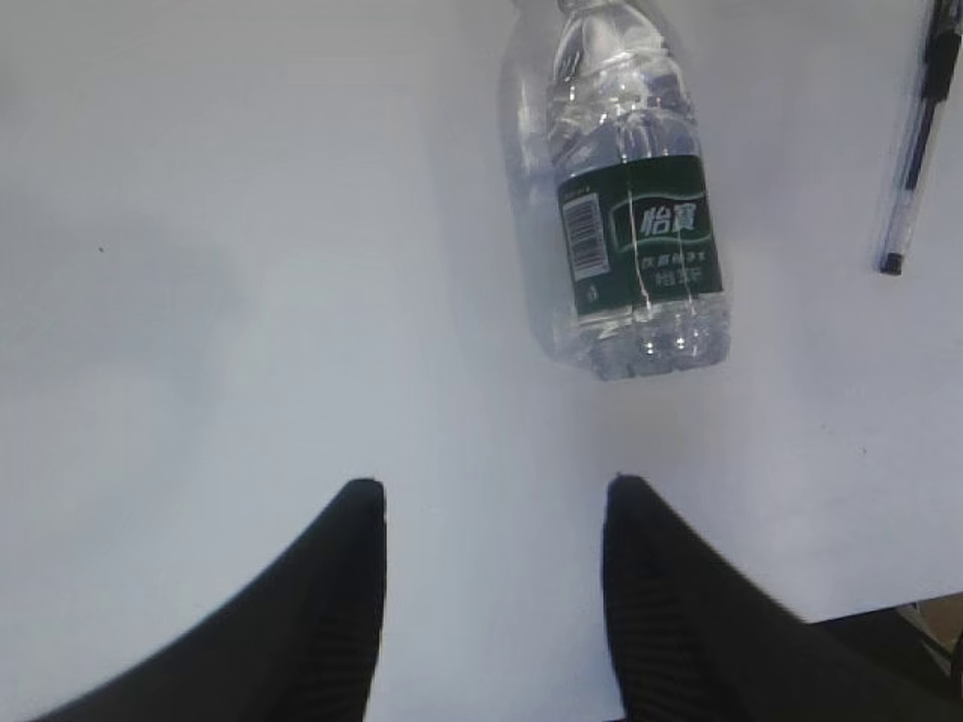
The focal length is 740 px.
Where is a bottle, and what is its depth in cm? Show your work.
Location: (650, 304)
Opposite edges: (559, 193), (703, 178)
Span in the image = √((703 - 559)² + (193 - 178)²) = 145 px
Physical span ≈ 5.5 cm
Depth = focal length · physical span / span in the image = 740 · 5.5 / 145 = 28.1 cm
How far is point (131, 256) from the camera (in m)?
0.327
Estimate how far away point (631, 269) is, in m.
0.280
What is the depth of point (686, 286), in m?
0.279
